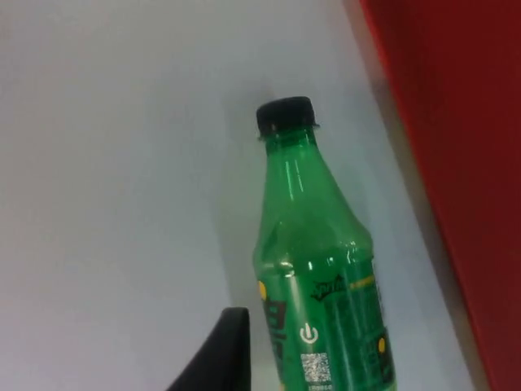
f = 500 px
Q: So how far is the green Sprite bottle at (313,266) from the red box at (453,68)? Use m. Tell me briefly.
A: Best guess: 0.167 metres.
